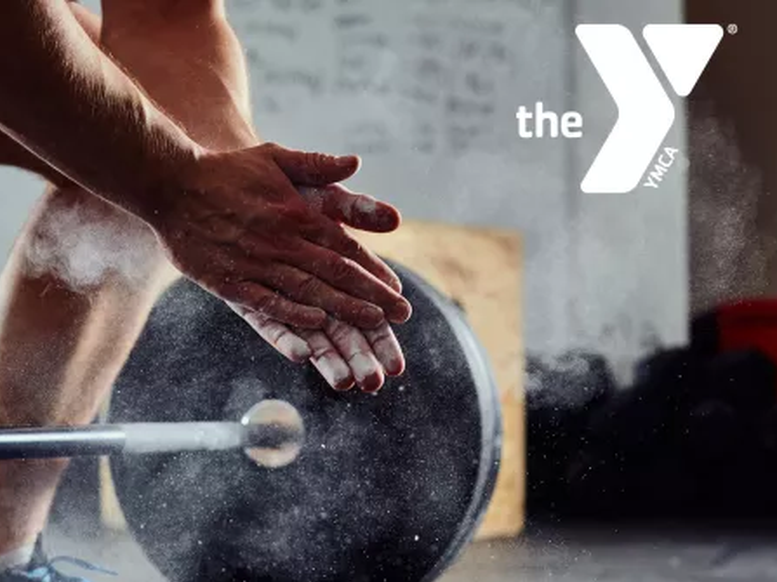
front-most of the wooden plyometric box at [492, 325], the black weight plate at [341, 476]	black weight plate
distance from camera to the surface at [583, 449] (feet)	15
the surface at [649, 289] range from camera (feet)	17
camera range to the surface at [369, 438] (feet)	8
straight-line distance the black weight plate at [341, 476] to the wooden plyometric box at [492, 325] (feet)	6
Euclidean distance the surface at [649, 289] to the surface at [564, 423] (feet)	3
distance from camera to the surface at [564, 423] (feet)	15
